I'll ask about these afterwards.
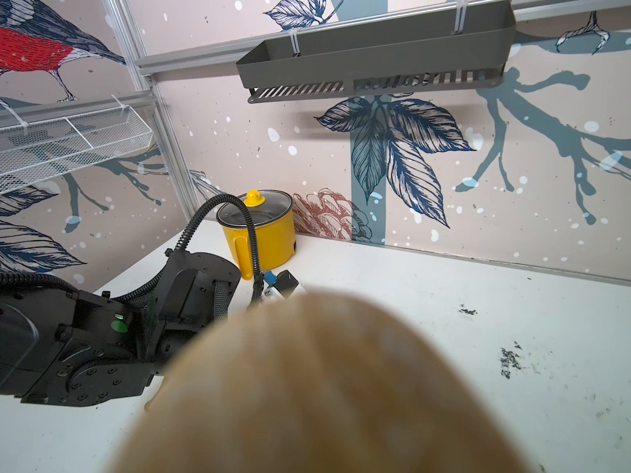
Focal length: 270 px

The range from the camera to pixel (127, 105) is 634mm.
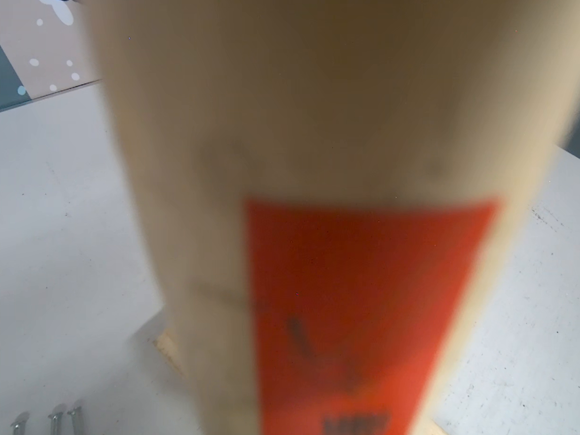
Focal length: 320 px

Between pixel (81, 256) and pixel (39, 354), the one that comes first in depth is pixel (39, 354).
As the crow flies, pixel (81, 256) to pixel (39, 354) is 74mm.
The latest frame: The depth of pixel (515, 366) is 251mm.
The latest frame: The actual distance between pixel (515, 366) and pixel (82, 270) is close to 357mm.
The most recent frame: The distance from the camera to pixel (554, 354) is 261mm.
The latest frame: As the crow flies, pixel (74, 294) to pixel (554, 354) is 393mm.
